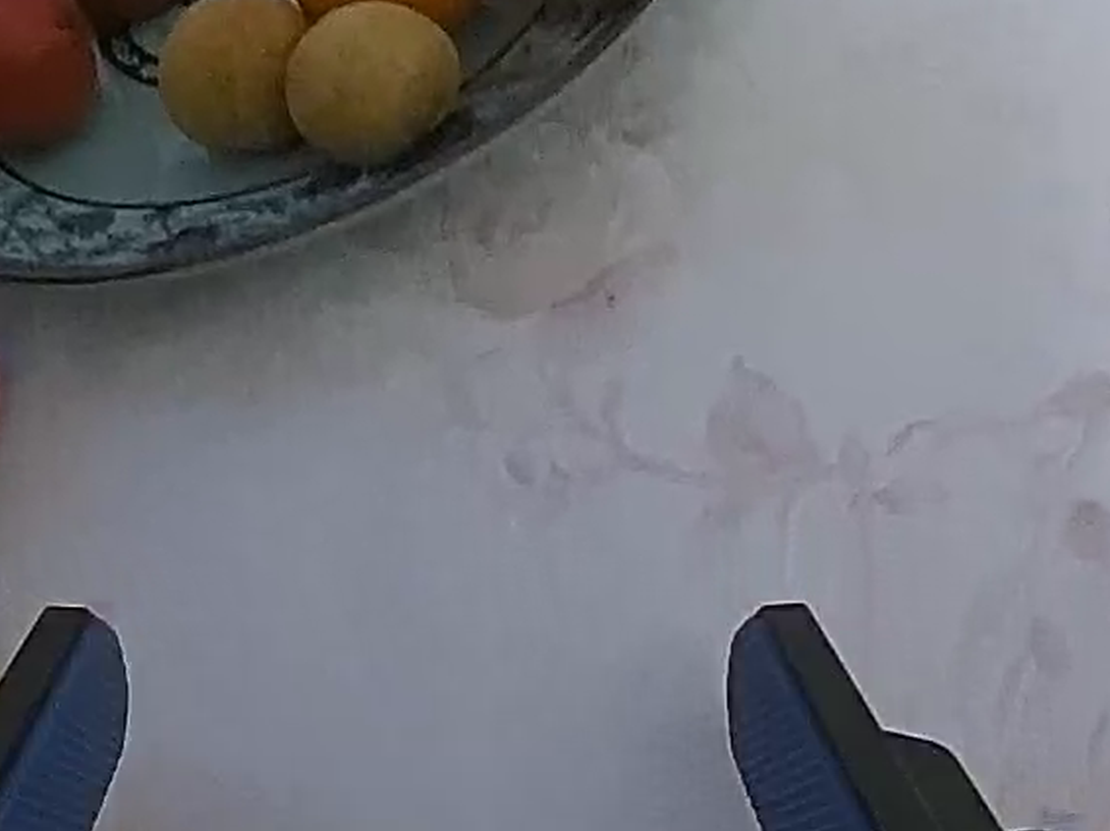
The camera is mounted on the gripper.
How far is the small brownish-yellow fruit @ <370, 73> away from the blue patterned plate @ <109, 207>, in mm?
55 mm

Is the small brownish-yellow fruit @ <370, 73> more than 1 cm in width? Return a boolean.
True

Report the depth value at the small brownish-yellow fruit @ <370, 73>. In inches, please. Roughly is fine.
6 in

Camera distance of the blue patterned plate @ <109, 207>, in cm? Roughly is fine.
19 cm

